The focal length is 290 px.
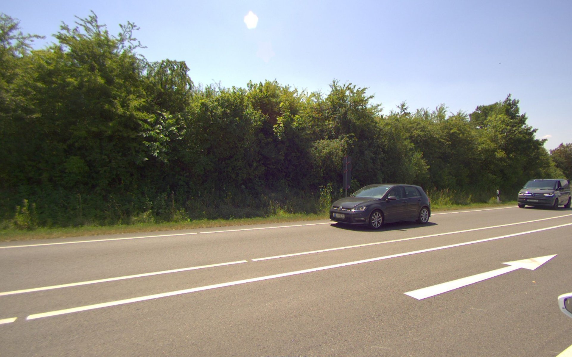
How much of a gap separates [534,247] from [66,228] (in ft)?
39.4

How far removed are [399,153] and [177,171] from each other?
1549cm

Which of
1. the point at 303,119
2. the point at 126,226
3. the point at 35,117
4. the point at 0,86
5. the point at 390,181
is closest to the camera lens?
the point at 126,226

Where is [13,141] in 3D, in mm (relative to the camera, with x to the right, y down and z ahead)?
(-9725, -1341, 10392)

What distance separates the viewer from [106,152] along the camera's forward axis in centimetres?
1154

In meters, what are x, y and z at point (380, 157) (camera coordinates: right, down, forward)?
(6.14, -1.48, 19.47)

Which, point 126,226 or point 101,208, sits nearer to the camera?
point 126,226

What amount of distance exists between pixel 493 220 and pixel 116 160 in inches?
582

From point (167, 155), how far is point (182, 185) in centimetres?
145

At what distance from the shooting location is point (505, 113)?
29.8m

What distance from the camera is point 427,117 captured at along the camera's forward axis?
26.6m

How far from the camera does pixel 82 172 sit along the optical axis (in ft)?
37.5

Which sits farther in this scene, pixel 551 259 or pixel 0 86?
pixel 0 86

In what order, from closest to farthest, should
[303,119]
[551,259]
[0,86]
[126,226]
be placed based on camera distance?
[551,259]
[126,226]
[0,86]
[303,119]

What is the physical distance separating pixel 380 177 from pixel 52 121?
17.9 metres

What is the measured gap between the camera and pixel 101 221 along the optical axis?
993 cm

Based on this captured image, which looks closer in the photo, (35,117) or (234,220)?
(234,220)

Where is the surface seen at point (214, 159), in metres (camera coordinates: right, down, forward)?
(-3.47, -0.95, 13.84)

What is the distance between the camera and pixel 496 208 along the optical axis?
16412 millimetres

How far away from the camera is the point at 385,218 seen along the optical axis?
9.79m

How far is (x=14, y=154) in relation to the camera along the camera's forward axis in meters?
10.5

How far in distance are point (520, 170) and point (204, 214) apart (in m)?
38.1

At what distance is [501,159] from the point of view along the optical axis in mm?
29724
